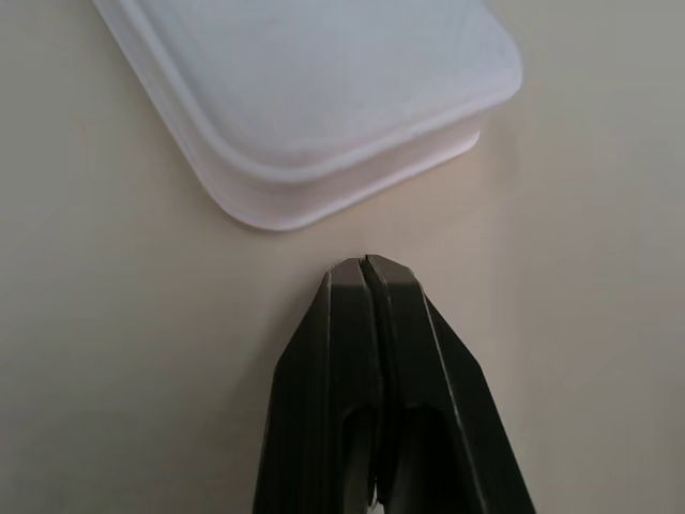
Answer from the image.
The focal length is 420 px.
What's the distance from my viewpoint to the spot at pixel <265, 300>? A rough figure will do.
9 cm or so.
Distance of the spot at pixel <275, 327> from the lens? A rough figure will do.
Depth: 9 cm.
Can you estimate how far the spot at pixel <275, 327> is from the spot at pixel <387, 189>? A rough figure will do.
Roughly 5 cm in a straight line.
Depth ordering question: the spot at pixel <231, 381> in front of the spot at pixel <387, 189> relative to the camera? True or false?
true
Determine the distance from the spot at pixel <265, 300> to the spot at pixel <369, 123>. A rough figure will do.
Around 4 cm, point to point.
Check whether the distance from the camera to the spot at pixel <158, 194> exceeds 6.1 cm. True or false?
true
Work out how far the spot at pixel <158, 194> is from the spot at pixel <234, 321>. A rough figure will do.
Straight line: 4 cm.
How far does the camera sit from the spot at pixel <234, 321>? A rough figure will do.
9 cm.
